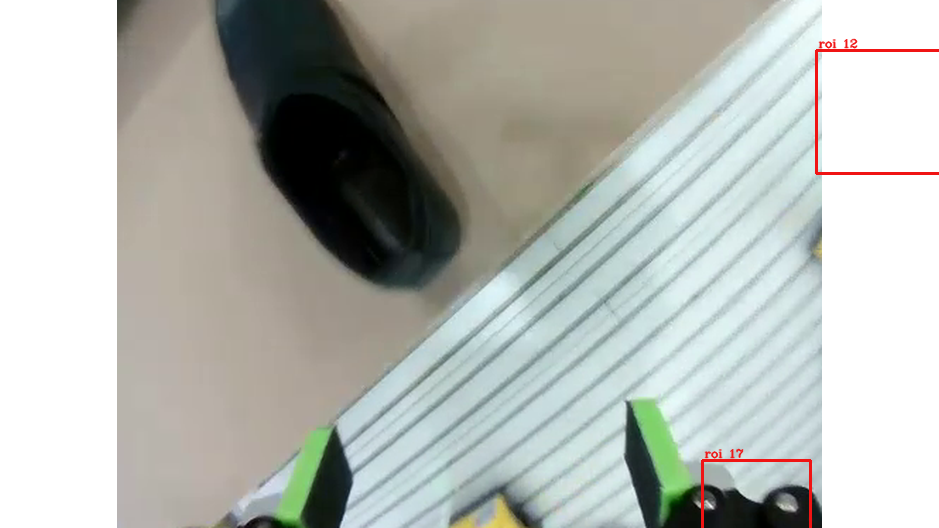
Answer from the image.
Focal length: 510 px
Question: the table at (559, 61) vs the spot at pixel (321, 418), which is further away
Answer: spot at pixel (321, 418)

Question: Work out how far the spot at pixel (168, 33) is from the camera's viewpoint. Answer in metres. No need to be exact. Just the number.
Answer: 0.34

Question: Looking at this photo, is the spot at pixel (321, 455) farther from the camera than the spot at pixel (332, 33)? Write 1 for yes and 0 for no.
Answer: 0

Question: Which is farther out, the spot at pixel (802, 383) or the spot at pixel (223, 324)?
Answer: spot at pixel (802, 383)

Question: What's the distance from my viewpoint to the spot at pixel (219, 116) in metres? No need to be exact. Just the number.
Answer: 0.35

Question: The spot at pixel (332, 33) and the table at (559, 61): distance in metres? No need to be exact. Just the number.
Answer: 0.15

